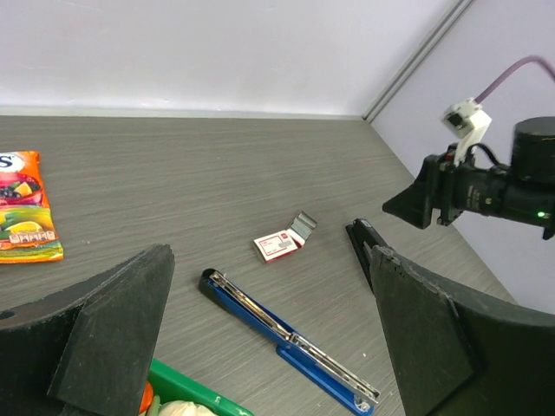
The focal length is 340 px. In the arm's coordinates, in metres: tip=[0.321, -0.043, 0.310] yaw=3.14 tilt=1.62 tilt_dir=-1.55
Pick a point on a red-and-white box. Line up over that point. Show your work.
Red-and-white box: pixel (274, 246)
Spot straight below the gripper: (160, 393)
Error right in the picture ≈ 0.133 m
Error up in the picture ≈ 0.233 m
Picture right, in the arm's axes = (cos(yaw), sin(yaw)) = (cos(3.14), sin(3.14)) = (-1.000, 0.002)
Picture up, in the arm's axes = (-sin(yaw), cos(yaw)) = (-0.002, -1.000)
Move = error right · picture right + error up · picture up = 0.133 · (-1.000, 0.002) + 0.233 · (-0.002, -1.000) = (-0.133, -0.233) m
Target = tip + move = (0.321, -0.043) + (-0.133, -0.233) = (0.188, -0.276) m
Length of the move = √((-0.133)² + (-0.233)²) = 0.268 m
Lined up before the move (within 0.02 m)? 0.268 ≥ 0.02, so no
